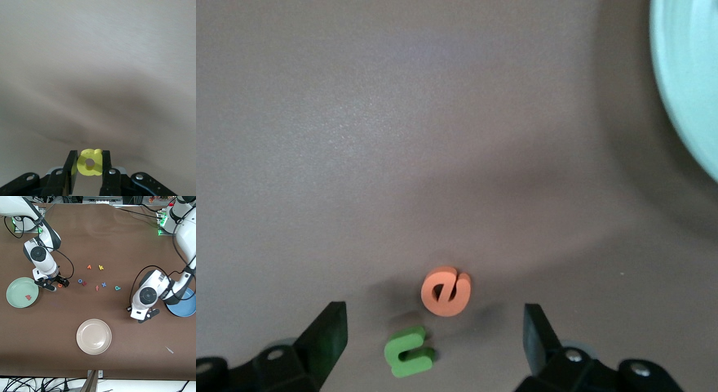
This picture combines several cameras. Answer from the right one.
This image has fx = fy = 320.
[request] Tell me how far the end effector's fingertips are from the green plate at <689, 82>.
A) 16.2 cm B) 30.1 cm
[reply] A
